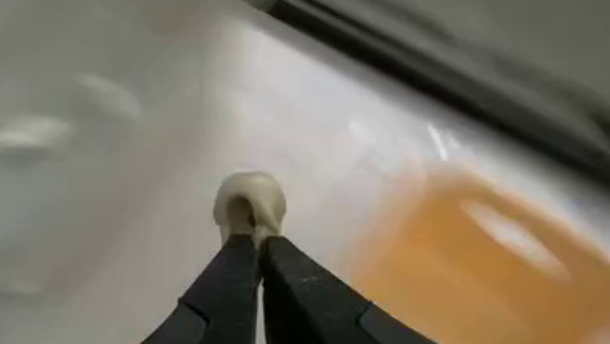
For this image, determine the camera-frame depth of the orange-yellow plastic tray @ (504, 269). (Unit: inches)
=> 10.1 inches
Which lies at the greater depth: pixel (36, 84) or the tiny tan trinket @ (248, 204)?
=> pixel (36, 84)
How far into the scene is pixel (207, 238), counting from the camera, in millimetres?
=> 262 millimetres
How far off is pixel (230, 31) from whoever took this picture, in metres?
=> 0.340 metres
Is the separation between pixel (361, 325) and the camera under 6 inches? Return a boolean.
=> true
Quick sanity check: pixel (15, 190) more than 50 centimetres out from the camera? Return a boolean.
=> false
